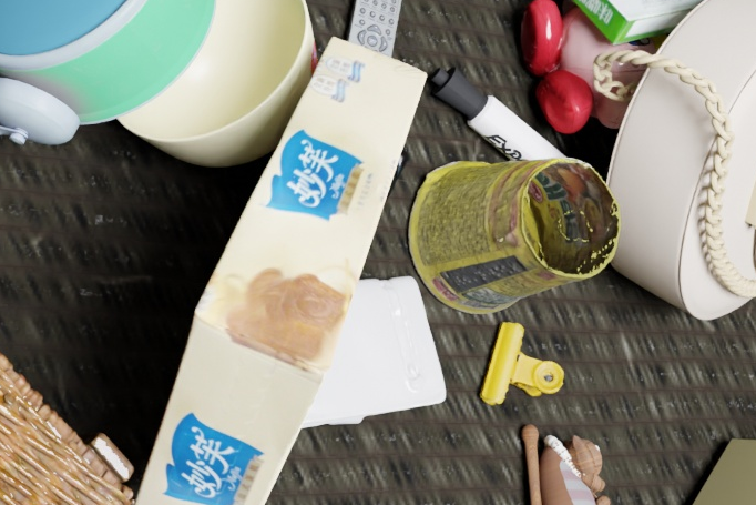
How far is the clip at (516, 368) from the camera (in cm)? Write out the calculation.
Edge pixels: (485, 375), (564, 375)
True size ≈ 5.1 cm
Size in pixels = 564 − 485 = 79 px
Focal length ≈ 1020 px
Depth = focal length × true size / size in pixels = 1020 × 5.1 / 79 = 65.8 cm
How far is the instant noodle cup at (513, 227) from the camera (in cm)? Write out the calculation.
Edge pixels: (407, 233), (619, 233)
True size ≈ 12.7 cm
Size in pixels = 619 − 407 = 212 px
Depth = focal length × true size / size in pixels = 1020 × 12.7 / 212 = 61.1 cm
